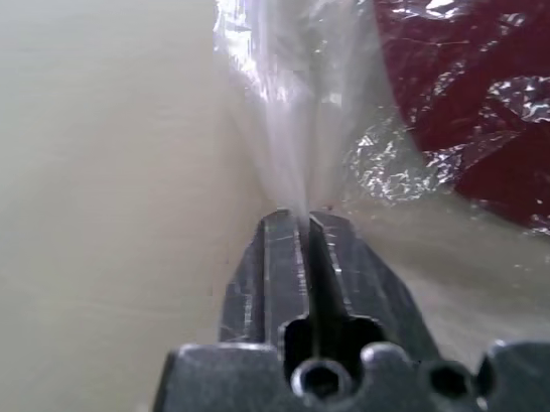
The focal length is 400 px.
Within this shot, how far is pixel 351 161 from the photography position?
11.7 cm

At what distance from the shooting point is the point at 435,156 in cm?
11.5

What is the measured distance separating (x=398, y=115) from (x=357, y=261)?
6.2cm

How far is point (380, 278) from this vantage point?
7.1cm

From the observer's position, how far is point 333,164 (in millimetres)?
115

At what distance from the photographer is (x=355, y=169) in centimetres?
11.7

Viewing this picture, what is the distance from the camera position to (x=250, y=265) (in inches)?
2.98

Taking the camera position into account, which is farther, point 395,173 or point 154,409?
point 395,173

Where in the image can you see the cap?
(490, 96)

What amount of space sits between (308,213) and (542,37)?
8.5cm

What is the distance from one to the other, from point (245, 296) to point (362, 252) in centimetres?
2.5

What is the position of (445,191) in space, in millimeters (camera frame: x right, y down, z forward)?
(49, -4, 114)

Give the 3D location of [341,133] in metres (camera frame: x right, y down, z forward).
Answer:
(0.020, -0.021, 0.118)

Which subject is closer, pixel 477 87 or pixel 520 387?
pixel 520 387

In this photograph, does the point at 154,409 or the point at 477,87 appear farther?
the point at 477,87

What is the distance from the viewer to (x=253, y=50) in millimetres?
126

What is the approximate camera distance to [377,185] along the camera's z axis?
116mm
